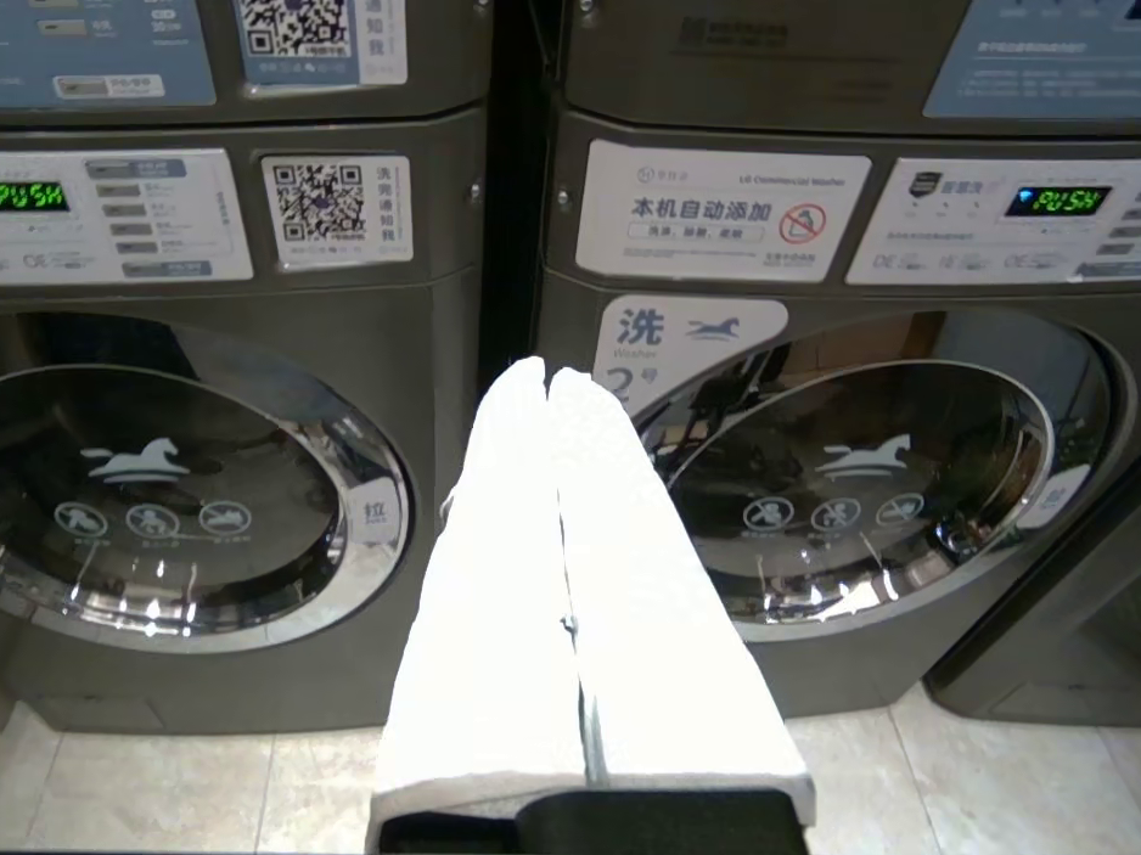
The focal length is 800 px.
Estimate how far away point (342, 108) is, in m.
0.504
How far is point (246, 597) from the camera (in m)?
0.936
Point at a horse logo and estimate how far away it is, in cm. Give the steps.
Position in the image: (865, 463)
Edges: (816, 467), (898, 454)
Span in the image = √((898 - 816)² + (467 - 454)²) = 83 px
Real span ≈ 8.3 cm
Depth = focal length · real span / span in the image = 800 · 8.3 / 83 = 80.0 cm
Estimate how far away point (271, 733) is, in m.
1.223
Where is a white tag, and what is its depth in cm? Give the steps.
Position in the image: (692, 211)
Edges: (582, 206), (847, 223)
Span in the image = √((847 - 582)² + (223 - 206)²) = 266 px
Real span ≈ 19.0 cm
Depth = focal length · real span / span in the image = 800 · 19.0 / 266 = 57.1 cm
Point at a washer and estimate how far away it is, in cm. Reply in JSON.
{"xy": [113, 384], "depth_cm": 69.0}
